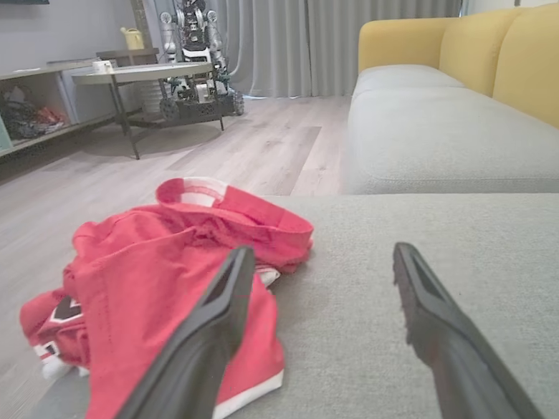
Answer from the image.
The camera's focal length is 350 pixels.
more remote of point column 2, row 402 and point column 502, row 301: Point column 2, row 402.
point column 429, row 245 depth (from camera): 14.2 inches.
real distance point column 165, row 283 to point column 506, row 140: 29.5 inches.
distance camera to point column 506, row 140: 27.7 inches.
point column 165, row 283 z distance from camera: 10.4 inches.
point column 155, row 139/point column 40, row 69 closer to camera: Point column 40, row 69.
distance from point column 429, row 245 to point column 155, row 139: 90.8 inches.
